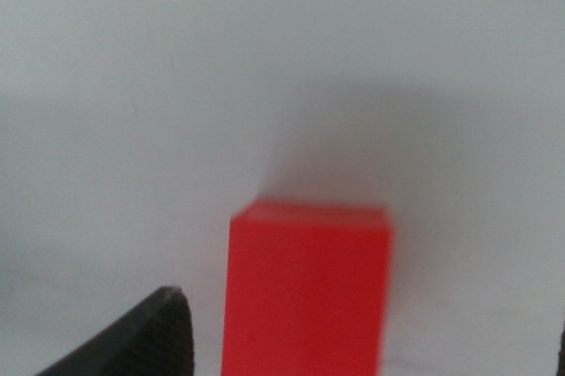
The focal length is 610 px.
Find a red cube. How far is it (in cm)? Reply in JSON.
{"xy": [309, 258], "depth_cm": 16.8}
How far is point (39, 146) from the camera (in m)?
0.234
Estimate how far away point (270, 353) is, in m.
0.172
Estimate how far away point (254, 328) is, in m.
0.171
